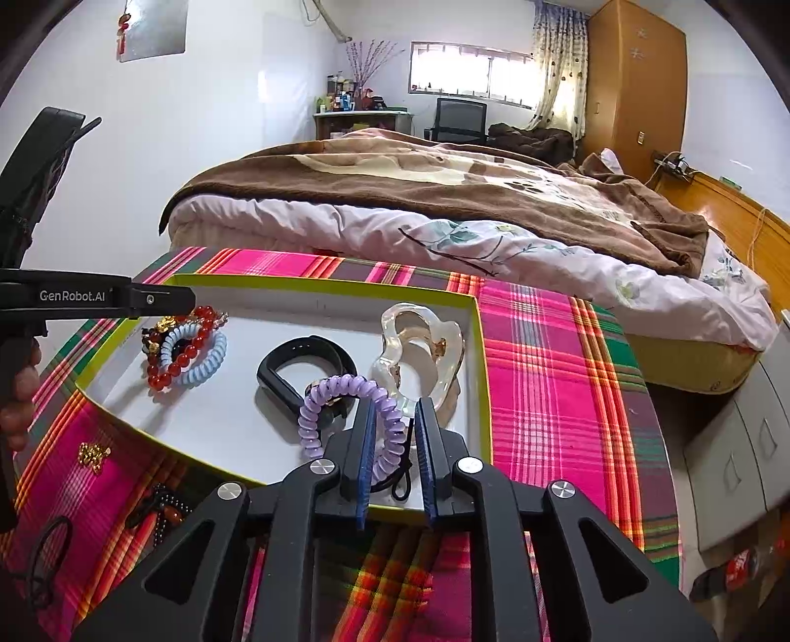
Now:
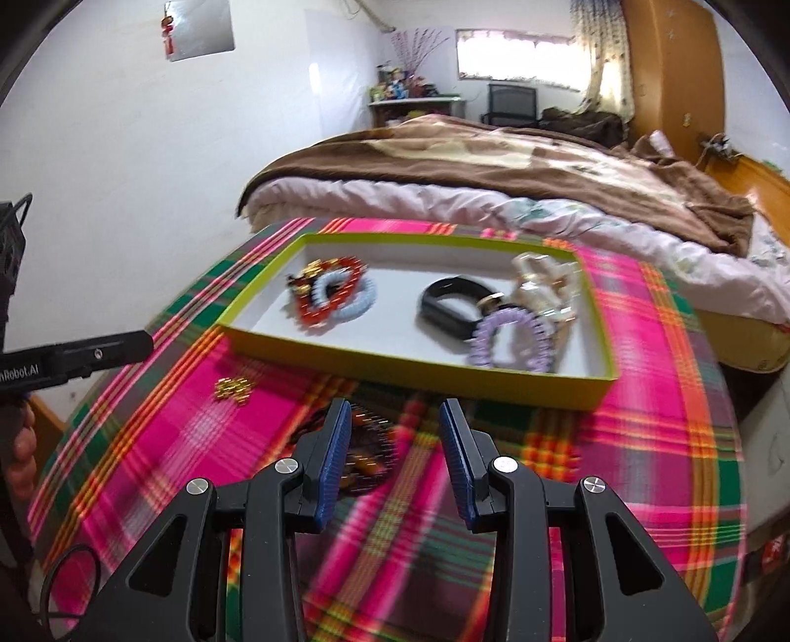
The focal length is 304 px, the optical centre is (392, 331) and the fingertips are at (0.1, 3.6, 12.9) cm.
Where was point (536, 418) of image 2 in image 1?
[380, 536]
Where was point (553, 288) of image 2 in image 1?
[429, 354]
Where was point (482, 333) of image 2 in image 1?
[307, 421]
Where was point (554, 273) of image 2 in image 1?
[434, 333]
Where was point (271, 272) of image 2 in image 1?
[135, 322]
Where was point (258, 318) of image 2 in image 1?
[119, 376]
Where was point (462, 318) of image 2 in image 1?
[292, 399]
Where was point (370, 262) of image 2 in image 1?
[234, 311]
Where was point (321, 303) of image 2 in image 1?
[166, 365]
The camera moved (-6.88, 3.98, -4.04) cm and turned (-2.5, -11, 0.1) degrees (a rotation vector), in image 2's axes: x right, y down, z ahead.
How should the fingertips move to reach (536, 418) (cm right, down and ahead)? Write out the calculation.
Match in image 1: (380, 536)
Lens distortion: too large to triangulate
Depth: about 16.4 cm
Right of the camera: about 8.7 cm
Down from the camera: about 5.2 cm
Offset = (right, down, depth) - fingertips = (8.7, 5.2, 16.4) - (0.1, 3.6, 12.9) = (8.6, 1.6, 3.5) cm
Would closing now pinch that exact spot? no
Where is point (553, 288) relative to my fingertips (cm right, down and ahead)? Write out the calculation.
Match in image 1: (429, 354)
Lens distortion: too large to triangulate
Depth: about 20.4 cm
Right of the camera: about 12.0 cm
Down from the camera: about -3.2 cm
Offset = (right, down, depth) - fingertips = (12.0, -3.2, 20.4) - (0.1, 3.6, 12.9) = (11.9, -6.8, 7.5) cm
Would closing now pinch that exact spot? no
